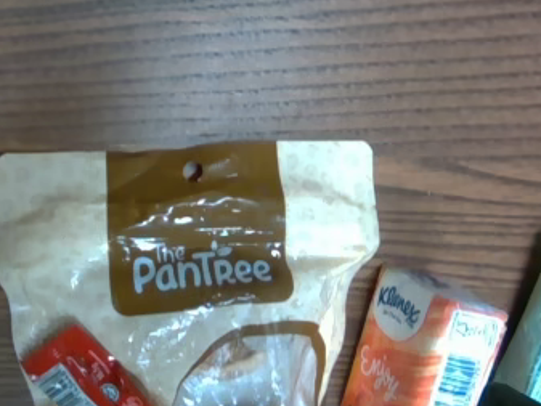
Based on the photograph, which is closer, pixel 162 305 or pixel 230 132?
pixel 162 305

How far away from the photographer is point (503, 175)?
0.834 feet

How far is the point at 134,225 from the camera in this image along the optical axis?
0.634ft

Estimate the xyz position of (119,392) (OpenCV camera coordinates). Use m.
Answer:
(-0.058, 0.073, 0.191)

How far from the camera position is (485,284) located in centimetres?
26.1

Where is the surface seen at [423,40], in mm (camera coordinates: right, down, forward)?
(62, -68, 234)

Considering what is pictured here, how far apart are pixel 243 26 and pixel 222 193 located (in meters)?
0.067

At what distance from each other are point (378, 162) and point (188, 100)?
0.284 feet

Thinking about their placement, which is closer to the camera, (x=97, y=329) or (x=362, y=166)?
(x=97, y=329)

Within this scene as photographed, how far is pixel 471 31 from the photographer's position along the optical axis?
0.239 m

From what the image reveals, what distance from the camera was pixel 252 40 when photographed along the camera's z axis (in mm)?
213

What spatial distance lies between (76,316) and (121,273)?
0.078 feet

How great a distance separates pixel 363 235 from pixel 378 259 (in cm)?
2.3

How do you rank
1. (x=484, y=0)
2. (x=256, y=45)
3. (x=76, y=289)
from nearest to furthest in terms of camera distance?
(x=76, y=289) < (x=256, y=45) < (x=484, y=0)

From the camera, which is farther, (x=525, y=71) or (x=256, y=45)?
(x=525, y=71)

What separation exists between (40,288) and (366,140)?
147 mm

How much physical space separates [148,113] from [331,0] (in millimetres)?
87

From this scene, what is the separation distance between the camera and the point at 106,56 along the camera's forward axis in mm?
198

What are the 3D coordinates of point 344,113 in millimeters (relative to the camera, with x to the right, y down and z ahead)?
(30, -37, 229)

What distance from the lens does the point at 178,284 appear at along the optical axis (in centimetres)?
19.5

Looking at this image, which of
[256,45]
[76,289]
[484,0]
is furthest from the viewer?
[484,0]

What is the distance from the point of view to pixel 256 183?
0.687 feet

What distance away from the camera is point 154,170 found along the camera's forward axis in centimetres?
20.2
